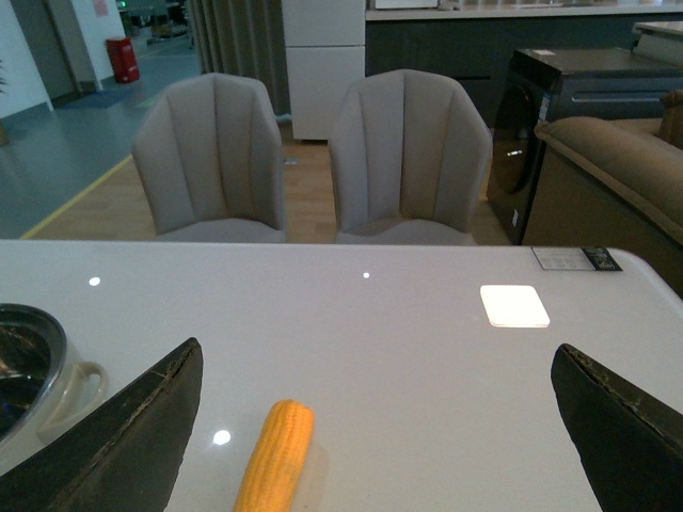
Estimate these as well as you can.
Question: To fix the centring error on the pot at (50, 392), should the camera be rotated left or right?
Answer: left

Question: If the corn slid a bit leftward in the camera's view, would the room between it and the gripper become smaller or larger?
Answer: larger

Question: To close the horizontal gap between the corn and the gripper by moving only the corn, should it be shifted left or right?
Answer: right

